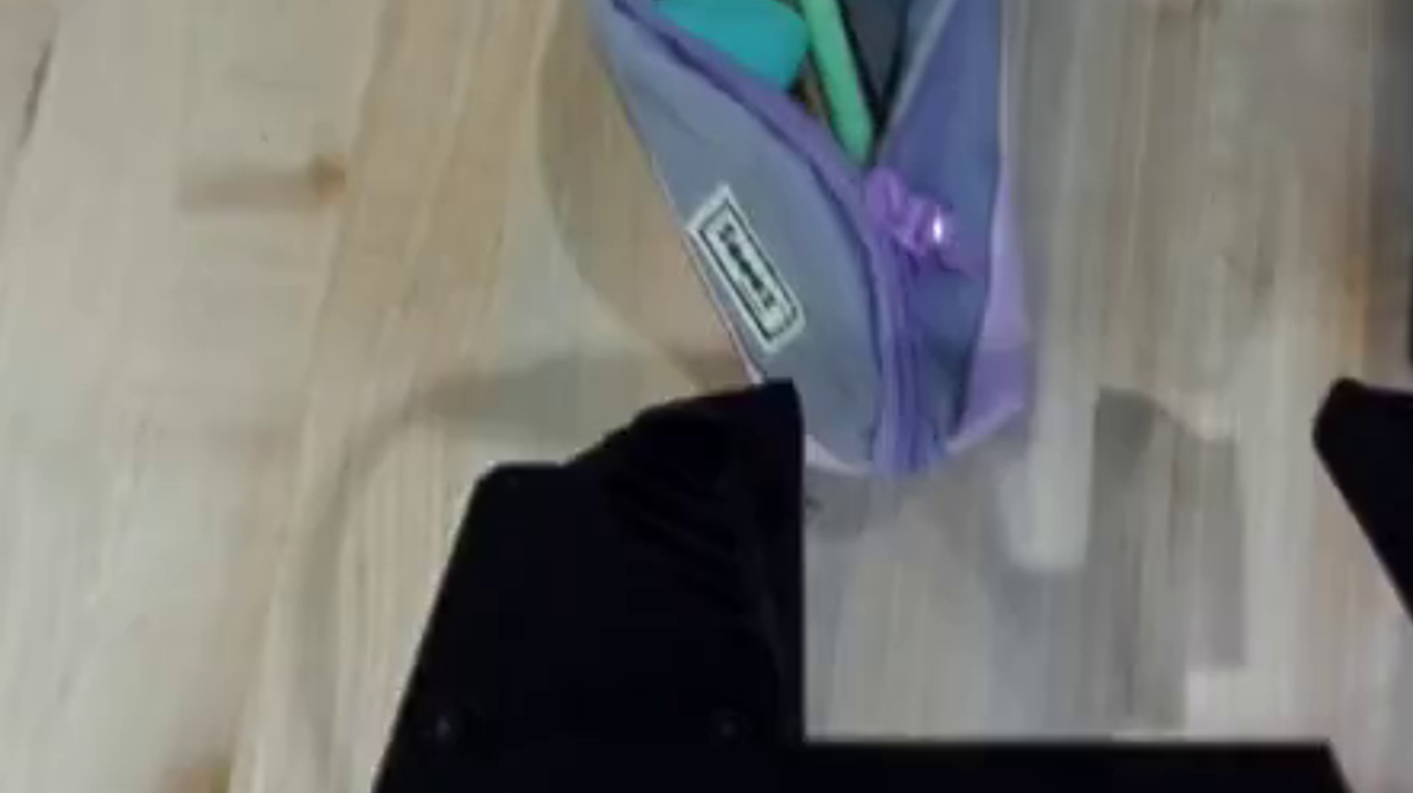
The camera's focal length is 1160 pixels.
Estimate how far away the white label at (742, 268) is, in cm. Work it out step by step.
True size ≈ 4.0 cm
Endpoints: (704, 206), (788, 342)
Apparent size = √((788 − 704)² + (342 − 206)²) = 160 px
Depth = focal length × true size ÷ apparent size = 1160 × 4.0 ÷ 160 = 29.0 cm
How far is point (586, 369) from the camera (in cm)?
33.1
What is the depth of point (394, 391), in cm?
32.6
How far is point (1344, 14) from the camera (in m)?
0.364
